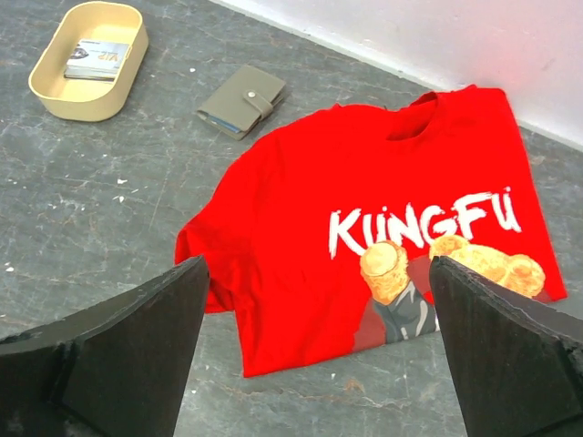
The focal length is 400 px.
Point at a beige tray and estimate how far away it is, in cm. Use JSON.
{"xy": [84, 100], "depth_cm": 47.2}
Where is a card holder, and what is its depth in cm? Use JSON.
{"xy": [242, 102], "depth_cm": 51.9}
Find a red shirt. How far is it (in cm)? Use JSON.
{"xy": [371, 184], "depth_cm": 49.1}
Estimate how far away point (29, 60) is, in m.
0.546
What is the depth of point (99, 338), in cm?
7.7
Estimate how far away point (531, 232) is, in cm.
47.4
